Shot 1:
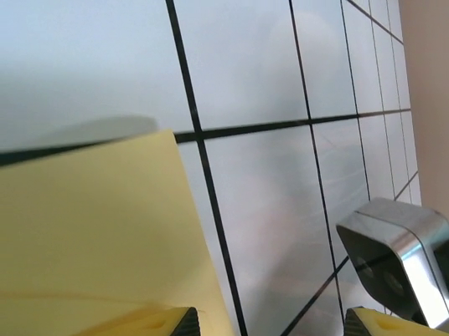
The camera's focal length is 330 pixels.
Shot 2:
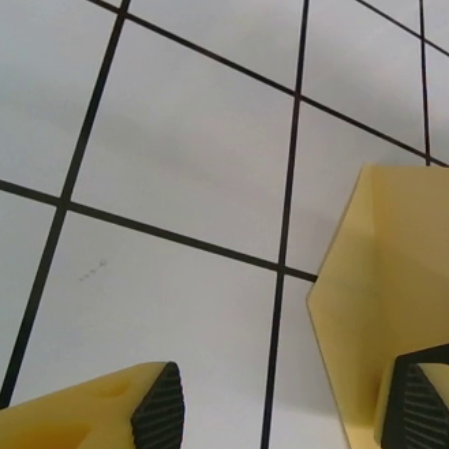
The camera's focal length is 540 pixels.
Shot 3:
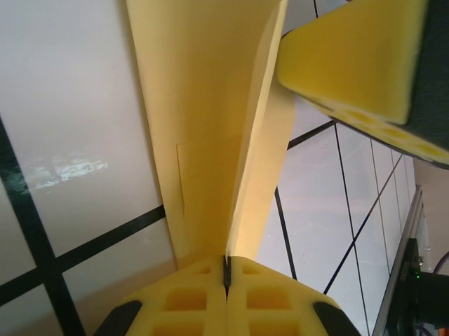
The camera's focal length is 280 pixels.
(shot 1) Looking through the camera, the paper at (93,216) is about 8.4 centimetres away.
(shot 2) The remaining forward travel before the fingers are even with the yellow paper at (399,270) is 16.5 centimetres.
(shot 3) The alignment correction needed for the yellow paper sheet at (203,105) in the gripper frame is 0.8 centimetres to the left and 5.0 centimetres up.
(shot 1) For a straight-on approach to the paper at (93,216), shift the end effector 4.6 centimetres to the left and 3.2 centimetres up.
